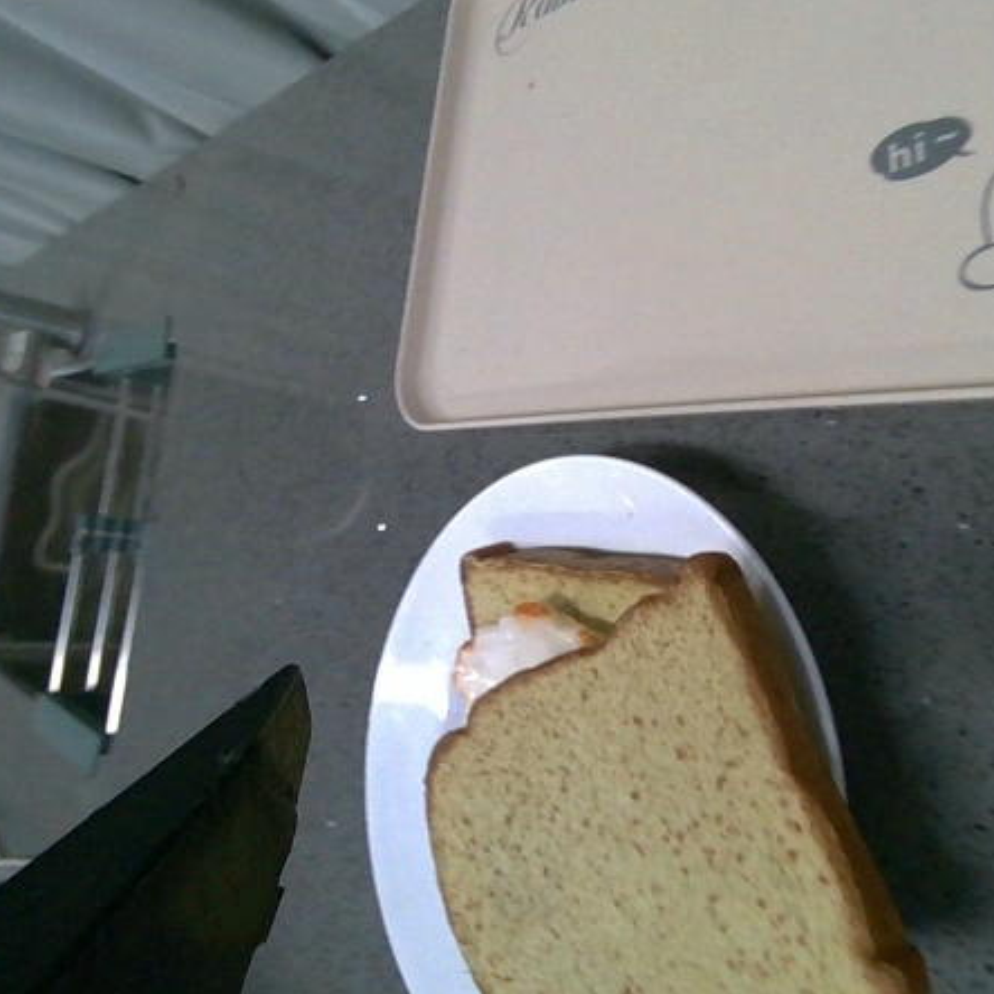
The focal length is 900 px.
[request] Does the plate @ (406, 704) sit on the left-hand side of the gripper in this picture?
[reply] yes
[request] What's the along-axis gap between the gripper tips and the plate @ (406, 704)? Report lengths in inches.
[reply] Close to 8.3 inches.
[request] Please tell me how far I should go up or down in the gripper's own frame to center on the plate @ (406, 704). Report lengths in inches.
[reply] It's 8.1 inches down.
